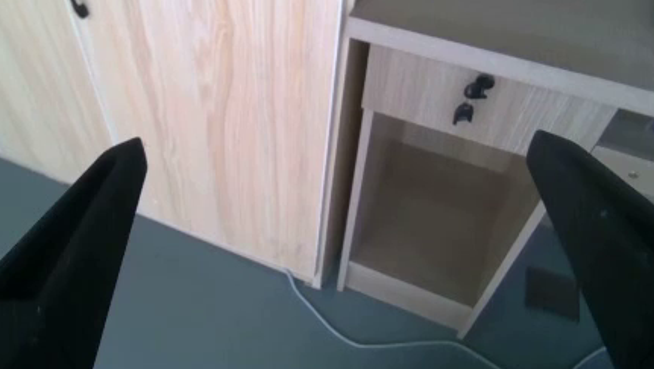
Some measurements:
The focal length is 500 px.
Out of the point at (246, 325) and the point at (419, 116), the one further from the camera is the point at (246, 325).
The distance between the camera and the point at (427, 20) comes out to 60.8 cm.
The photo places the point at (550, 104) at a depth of 60.9 cm.
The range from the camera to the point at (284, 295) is 109.9 cm.
